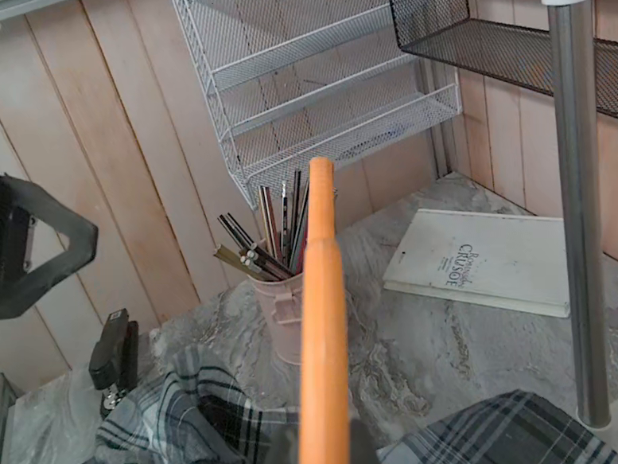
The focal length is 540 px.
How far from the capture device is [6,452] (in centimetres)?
67.4

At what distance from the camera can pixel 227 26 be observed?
2.128ft

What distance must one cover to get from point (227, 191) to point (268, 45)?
0.224 meters

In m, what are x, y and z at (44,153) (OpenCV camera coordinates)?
(-0.341, -0.100, 0.694)

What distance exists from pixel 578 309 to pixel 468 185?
0.484 m

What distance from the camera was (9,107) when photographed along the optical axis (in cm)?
65.7

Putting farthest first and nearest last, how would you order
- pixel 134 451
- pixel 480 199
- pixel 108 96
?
pixel 480 199 > pixel 108 96 > pixel 134 451

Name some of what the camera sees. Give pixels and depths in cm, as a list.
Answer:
- pen cup (281,315): 62.0 cm
- white book (479,261): 67.9 cm

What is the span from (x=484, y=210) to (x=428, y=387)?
304 mm

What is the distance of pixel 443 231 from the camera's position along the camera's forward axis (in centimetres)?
75.1

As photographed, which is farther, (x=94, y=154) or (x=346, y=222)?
(x=346, y=222)

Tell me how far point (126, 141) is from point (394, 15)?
0.390 metres

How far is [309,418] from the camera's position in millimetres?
78

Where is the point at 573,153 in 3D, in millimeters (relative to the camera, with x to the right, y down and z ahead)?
(163, -47, 320)

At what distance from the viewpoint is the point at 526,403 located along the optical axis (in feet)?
0.968

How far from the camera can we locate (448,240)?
731 millimetres

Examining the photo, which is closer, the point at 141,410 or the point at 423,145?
the point at 141,410

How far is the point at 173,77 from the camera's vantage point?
71.2 cm
